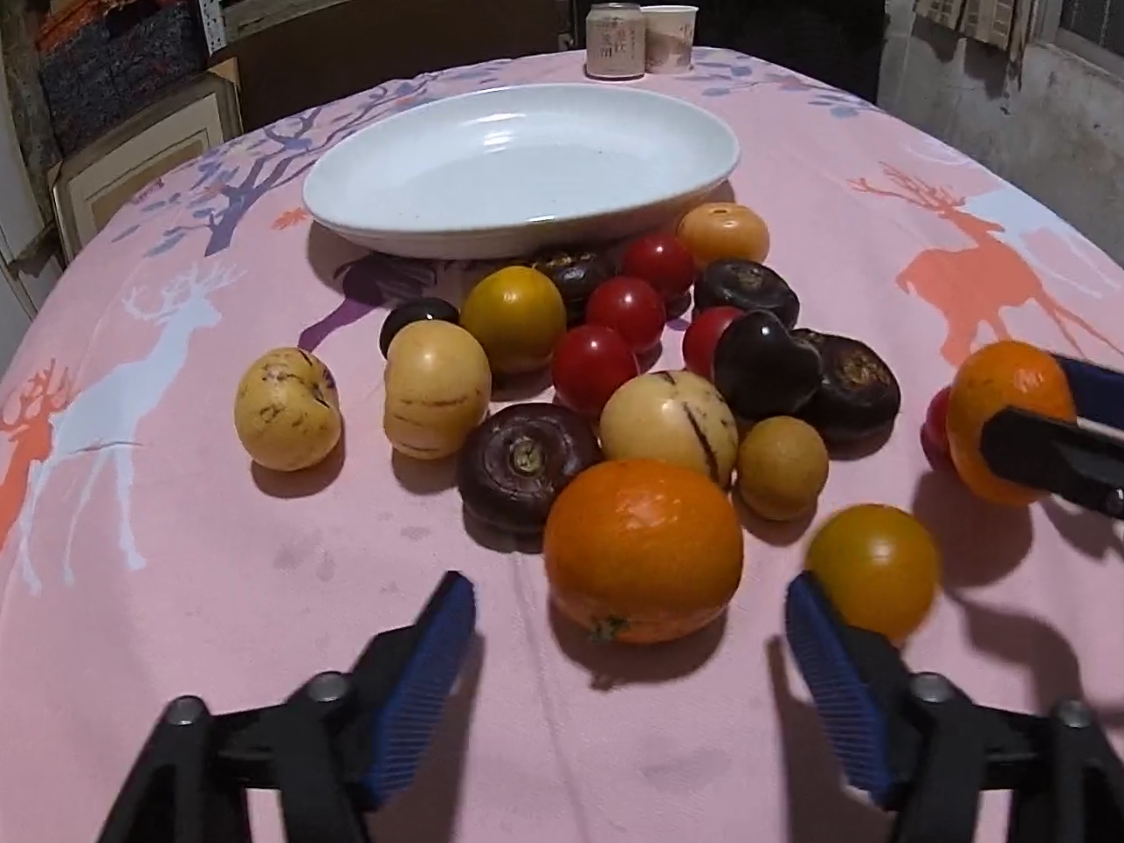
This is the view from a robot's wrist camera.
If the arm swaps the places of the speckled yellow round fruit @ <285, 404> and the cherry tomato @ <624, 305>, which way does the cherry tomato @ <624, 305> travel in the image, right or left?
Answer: Left
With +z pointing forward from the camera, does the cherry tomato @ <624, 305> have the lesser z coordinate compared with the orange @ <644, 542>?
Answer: No
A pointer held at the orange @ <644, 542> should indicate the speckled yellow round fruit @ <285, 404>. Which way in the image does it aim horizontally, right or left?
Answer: Left
